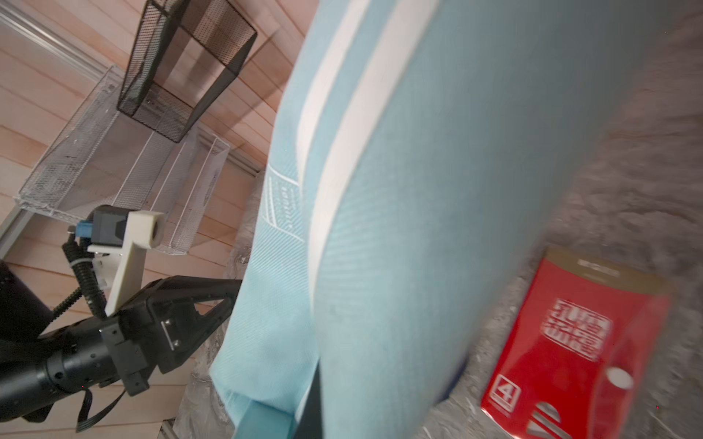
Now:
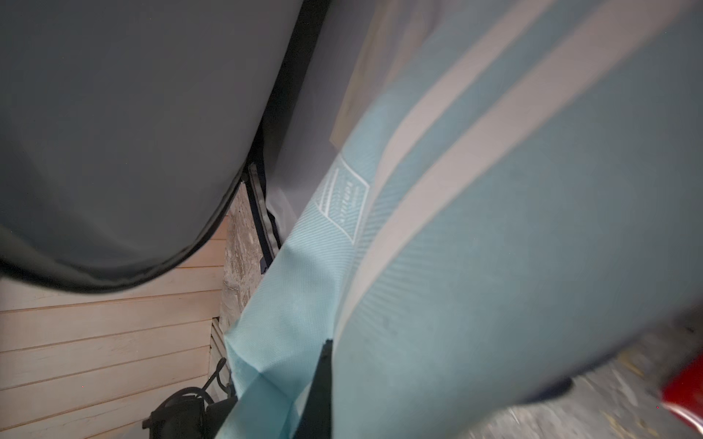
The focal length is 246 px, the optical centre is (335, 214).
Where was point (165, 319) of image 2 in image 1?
[115, 415]
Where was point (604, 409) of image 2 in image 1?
[464, 419]
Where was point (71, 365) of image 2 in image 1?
out of view
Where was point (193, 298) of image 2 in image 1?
[151, 393]
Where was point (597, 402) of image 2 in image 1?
[462, 417]
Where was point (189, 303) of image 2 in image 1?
[145, 398]
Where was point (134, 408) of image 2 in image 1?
out of view
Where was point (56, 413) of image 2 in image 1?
out of view
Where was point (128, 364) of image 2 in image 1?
out of view
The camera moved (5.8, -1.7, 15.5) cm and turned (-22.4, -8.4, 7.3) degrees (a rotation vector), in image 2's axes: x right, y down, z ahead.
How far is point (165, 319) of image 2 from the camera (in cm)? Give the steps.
Same point in image 1: (115, 415)
Lens distortion: small, but non-square pixels can throw off triangulation
Estimated depth ≈ 62.7 cm
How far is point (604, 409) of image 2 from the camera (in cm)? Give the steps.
Same point in image 1: (464, 419)
Lens distortion: small, but non-square pixels can throw off triangulation
Estimated depth ≈ 11.3 cm
